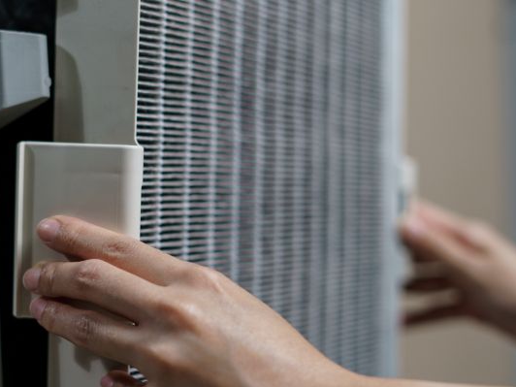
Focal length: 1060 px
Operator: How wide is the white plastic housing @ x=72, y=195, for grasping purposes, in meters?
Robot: 0.077 meters.
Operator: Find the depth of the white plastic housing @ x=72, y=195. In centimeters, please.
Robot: 57.1 centimeters.
